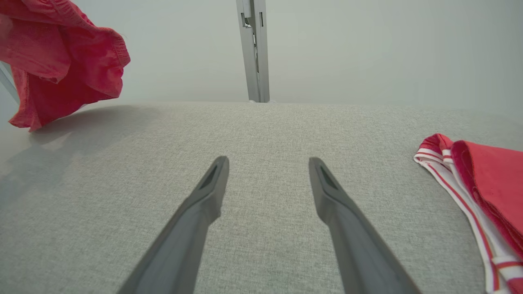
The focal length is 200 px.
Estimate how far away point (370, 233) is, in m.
0.07
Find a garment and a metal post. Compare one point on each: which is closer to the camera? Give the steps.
Garment: at (61, 61), depth ≈ 28.5 cm
Metal post: at (253, 49), depth ≈ 61.4 cm
Comparison: 28.5 < 61.4
Closer: garment
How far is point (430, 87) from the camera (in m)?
0.58
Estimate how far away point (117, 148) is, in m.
0.29
